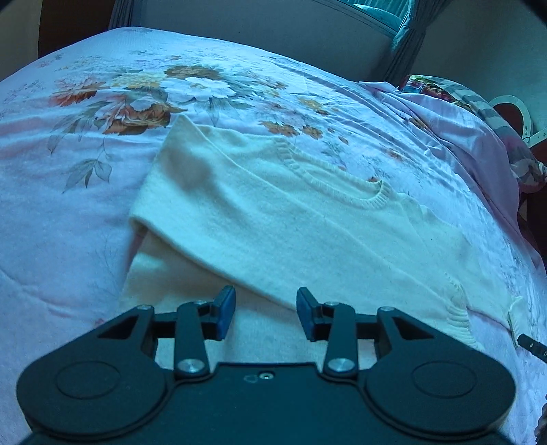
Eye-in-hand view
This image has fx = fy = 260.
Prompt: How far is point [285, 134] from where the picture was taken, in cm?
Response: 35.1 centimeters

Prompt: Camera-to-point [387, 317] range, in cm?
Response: 8.5 centimeters

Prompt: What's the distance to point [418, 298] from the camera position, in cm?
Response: 22.5 centimeters

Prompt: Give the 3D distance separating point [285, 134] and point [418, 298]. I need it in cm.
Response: 27.9 centimeters

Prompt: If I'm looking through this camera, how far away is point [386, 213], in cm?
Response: 31.5 centimeters

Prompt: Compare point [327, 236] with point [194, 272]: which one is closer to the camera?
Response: point [194, 272]

